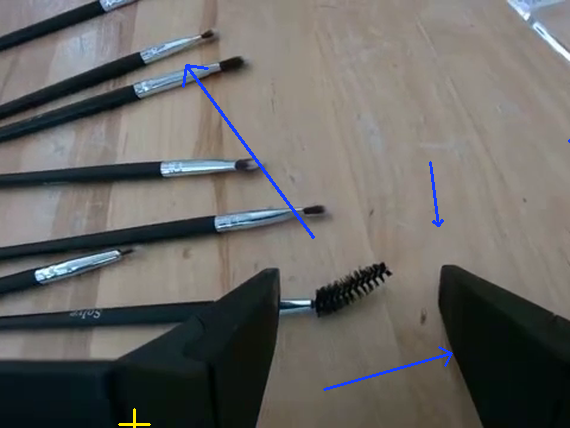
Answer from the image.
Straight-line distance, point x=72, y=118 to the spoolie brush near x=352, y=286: 15.3 cm.
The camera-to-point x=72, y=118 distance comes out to 18.4 cm.
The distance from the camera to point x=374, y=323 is 10.6 cm.
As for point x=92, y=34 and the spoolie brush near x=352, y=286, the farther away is point x=92, y=34.
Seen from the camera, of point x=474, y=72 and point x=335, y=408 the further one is point x=474, y=72.
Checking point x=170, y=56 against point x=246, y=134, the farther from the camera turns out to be point x=170, y=56.
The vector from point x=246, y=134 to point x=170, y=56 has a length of 7.3 cm.
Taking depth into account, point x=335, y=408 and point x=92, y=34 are 22.9 cm apart.
